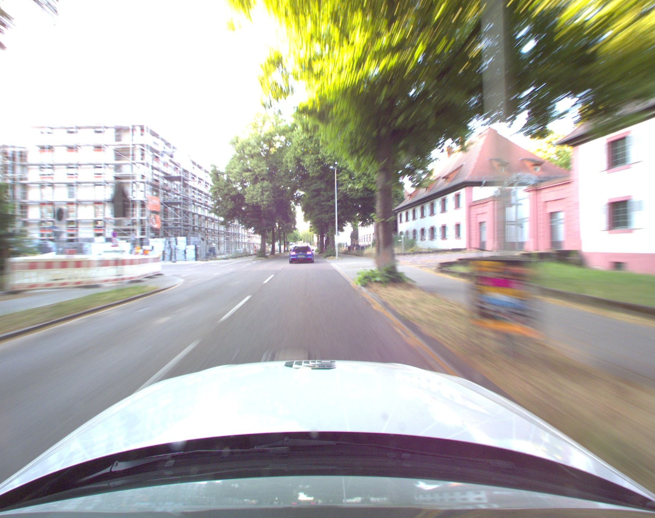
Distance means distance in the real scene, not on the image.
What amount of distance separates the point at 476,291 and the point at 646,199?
16403mm

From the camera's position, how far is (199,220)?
5124 centimetres

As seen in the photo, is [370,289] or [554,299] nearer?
[554,299]

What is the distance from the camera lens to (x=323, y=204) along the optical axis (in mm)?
32965

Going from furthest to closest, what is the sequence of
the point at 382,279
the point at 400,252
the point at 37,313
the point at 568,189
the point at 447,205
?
the point at 447,205, the point at 400,252, the point at 568,189, the point at 382,279, the point at 37,313

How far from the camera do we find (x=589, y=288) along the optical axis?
887 centimetres

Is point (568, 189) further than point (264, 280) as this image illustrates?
Yes

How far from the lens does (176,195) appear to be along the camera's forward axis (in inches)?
1621

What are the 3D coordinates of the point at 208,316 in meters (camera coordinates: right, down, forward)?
(-2.50, 1.17, 6.42)

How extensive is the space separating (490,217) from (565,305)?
21.7 meters

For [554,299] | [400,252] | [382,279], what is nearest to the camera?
[554,299]

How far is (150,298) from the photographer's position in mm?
9058

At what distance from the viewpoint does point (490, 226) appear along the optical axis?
2674cm

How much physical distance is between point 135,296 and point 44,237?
3470 centimetres

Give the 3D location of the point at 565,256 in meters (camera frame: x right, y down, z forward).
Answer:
(12.82, -0.20, 17.93)

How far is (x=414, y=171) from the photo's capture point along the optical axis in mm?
15762

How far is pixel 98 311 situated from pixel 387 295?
7177 mm

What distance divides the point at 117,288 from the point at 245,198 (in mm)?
26630

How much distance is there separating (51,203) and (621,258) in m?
47.3

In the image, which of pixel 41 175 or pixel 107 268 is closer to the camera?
pixel 107 268

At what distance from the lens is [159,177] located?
3754 centimetres

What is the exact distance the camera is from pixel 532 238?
71.8ft

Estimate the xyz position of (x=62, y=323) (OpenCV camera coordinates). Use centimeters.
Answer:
(-551, 132, 617)
